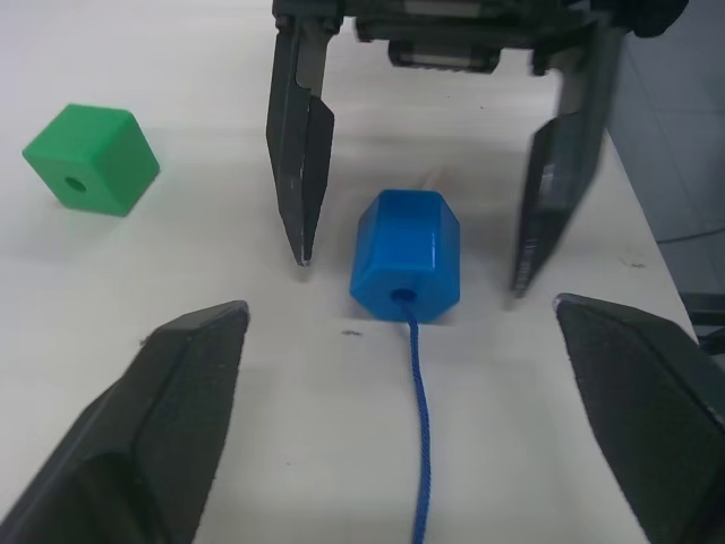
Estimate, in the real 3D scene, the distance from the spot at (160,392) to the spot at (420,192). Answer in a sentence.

My estimate is 9.4 cm.

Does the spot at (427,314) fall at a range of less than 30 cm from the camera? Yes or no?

yes

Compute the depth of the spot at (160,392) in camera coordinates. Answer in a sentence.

It's roughly 6.1 cm from the lens.

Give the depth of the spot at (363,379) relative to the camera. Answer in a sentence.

I'd say 13.0 cm.

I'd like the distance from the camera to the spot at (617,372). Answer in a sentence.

Its depth is about 7.6 cm.

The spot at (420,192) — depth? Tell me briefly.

Estimated at 13.3 cm.

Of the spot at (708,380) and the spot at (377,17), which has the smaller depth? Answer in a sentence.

That's the spot at (708,380).

